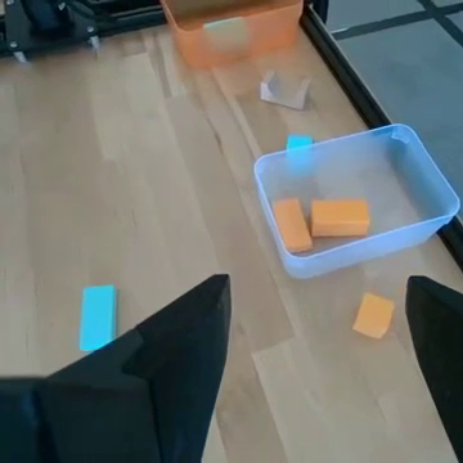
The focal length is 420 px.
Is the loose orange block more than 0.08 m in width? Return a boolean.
false
